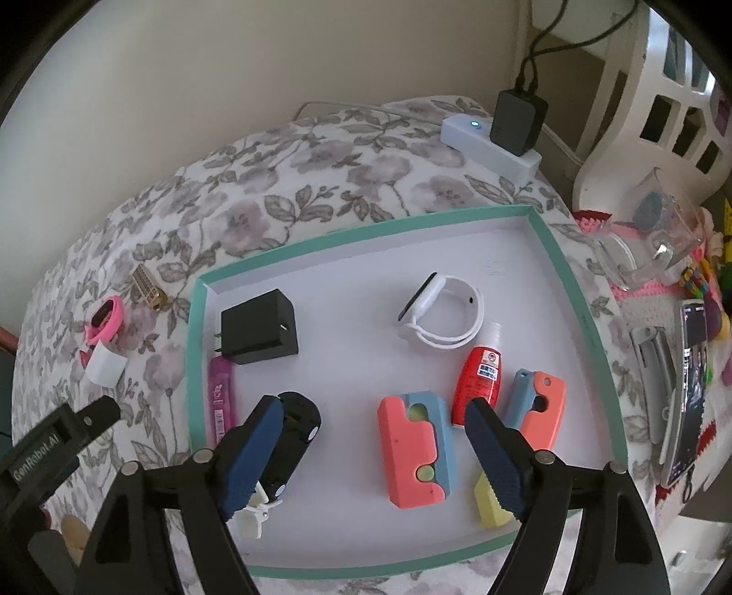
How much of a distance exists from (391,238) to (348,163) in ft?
0.438

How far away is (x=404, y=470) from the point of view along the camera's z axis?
0.473ft

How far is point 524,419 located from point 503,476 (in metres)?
0.096

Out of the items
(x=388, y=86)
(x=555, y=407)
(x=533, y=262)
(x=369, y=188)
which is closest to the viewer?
(x=555, y=407)

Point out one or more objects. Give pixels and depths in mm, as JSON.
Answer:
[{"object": "teal-rimmed tray", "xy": [579, 293], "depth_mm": 166}]

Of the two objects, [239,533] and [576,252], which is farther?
[576,252]

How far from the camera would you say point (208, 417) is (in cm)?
17.6

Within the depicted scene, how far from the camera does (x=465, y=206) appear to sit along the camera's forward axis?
238 millimetres

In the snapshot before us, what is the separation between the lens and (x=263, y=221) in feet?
0.840

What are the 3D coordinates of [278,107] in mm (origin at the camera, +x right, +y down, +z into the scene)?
(-146, -338, 331)

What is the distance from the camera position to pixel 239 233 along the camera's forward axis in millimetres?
254

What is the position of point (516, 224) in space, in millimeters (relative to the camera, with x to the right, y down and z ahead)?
(128, -86, 213)

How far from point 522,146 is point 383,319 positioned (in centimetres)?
22.3

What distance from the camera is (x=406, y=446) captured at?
149mm

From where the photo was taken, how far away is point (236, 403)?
18.8 cm

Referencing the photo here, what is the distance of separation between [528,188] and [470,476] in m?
0.280

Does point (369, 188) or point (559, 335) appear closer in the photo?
point (559, 335)

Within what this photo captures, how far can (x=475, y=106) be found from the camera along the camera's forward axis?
315mm
